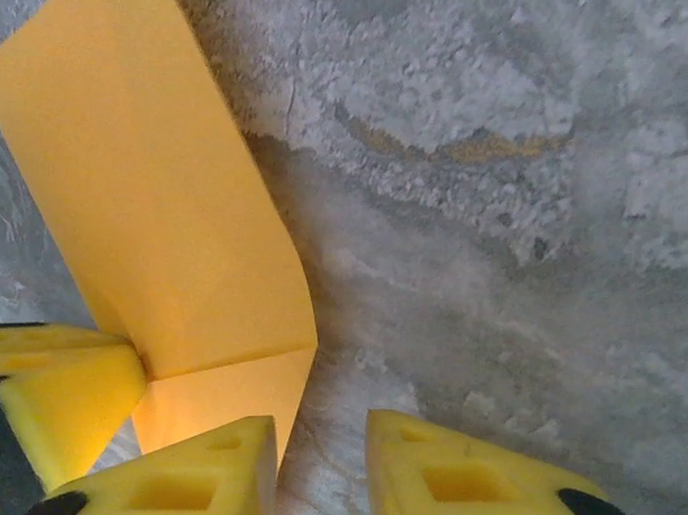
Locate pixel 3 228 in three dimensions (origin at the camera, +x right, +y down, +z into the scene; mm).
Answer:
(-136, -11, 194)

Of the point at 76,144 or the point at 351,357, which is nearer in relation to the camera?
the point at 351,357

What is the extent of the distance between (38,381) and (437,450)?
97 millimetres

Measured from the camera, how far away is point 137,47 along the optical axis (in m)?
0.113

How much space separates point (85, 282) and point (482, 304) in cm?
12.7

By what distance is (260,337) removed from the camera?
115 millimetres

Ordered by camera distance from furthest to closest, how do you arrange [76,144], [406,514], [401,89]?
[76,144] > [401,89] > [406,514]

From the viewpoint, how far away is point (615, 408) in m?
0.079

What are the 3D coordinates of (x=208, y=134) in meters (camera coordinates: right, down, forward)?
(-0.029, -0.026, 0.108)

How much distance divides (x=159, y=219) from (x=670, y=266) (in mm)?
105

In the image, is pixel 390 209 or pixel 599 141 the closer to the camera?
pixel 599 141

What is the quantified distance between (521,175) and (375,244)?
0.097ft

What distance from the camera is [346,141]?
0.093 m

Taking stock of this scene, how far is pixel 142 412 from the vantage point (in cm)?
16.0

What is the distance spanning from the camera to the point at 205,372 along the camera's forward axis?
0.432ft

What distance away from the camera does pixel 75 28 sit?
123mm

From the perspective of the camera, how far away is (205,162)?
0.110 metres

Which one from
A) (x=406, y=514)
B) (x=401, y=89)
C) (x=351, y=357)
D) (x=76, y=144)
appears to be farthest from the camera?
(x=76, y=144)

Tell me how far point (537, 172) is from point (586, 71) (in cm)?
1.5

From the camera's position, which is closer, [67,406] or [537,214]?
[537,214]

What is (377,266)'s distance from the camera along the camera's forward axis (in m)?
0.097

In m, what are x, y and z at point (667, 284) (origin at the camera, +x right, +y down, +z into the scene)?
(0.044, 0.004, 0.071)

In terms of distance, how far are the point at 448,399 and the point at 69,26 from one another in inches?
4.99
